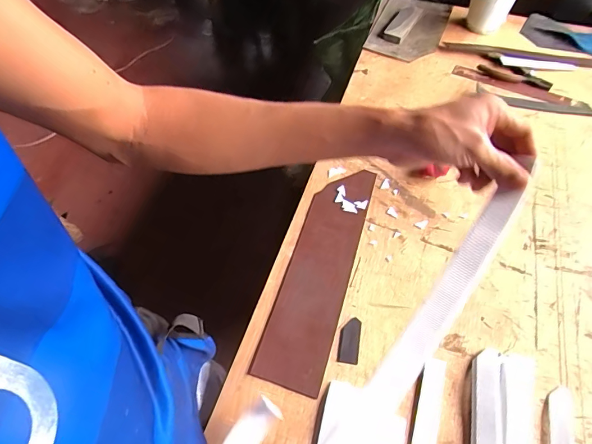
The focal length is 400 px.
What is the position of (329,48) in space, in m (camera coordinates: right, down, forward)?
(0.098, -0.508, 1.179)

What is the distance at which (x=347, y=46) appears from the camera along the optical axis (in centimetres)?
113.6

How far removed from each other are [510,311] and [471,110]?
377 mm

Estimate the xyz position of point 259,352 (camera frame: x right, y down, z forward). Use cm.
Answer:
(-5.3, 18.8, 57.8)

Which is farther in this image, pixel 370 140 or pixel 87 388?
pixel 370 140

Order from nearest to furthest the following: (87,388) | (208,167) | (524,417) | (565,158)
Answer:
(87,388)
(208,167)
(524,417)
(565,158)

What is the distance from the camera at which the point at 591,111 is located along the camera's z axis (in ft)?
2.697

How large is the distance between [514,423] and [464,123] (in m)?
0.405

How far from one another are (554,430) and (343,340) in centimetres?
28.2

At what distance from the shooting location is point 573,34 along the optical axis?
3.053 feet

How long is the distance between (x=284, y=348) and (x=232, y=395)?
0.094m

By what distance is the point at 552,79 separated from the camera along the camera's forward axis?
2.858 feet

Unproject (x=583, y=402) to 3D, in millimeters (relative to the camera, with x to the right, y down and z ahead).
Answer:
(377, 236, 526)

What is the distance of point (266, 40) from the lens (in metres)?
2.242

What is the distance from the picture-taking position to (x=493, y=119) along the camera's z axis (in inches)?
13.53

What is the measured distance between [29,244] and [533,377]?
603 millimetres

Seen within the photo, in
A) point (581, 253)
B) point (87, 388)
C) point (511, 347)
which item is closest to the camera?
point (87, 388)

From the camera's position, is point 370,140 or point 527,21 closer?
point 370,140

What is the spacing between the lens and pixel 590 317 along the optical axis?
0.590 m

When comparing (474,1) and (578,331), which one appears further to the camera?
(474,1)

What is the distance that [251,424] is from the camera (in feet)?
1.599

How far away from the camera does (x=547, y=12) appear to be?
40.84 inches

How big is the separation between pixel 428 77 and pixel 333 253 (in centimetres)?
50.8
